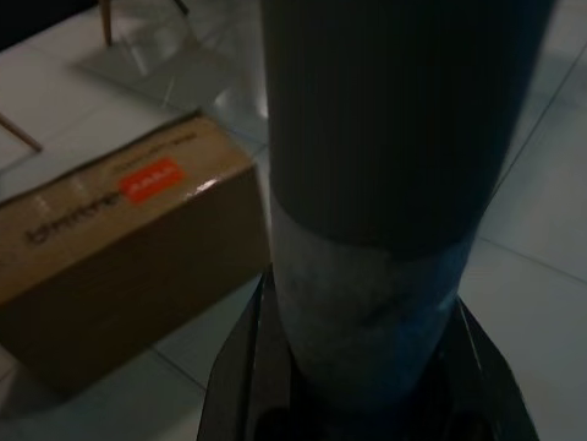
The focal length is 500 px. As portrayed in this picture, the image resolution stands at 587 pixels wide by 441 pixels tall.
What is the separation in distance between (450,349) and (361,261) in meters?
0.022

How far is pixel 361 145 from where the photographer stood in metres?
0.056

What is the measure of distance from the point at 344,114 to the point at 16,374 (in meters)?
1.053

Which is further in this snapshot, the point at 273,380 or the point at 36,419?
the point at 36,419

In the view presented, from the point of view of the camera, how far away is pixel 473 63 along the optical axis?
50 mm

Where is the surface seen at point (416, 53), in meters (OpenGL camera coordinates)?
(0.012, 0.017, -0.049)

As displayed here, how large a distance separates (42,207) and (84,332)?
0.210 meters

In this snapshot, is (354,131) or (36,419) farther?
(36,419)

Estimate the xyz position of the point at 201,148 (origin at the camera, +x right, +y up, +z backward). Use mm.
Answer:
(-157, 123, -856)

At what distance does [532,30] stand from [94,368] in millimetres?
946

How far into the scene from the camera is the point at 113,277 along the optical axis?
0.781 m

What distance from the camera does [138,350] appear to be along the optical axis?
3.015ft

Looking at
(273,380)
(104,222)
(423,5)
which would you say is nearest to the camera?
(423,5)

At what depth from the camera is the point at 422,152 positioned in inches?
2.20

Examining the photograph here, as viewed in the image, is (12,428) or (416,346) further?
(12,428)

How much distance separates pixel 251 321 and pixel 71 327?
0.807 metres

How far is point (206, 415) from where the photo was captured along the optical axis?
2.79 inches

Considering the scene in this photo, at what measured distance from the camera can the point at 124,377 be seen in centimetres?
90.0

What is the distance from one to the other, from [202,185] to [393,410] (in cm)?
74.6

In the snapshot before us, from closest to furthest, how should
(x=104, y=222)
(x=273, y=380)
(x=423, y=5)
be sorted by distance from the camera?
1. (x=423, y=5)
2. (x=273, y=380)
3. (x=104, y=222)

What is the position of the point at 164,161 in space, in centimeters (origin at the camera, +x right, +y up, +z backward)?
(-21.6, 10.0, -84.6)

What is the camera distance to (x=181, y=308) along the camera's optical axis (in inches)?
36.28

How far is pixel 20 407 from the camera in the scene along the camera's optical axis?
0.891 m
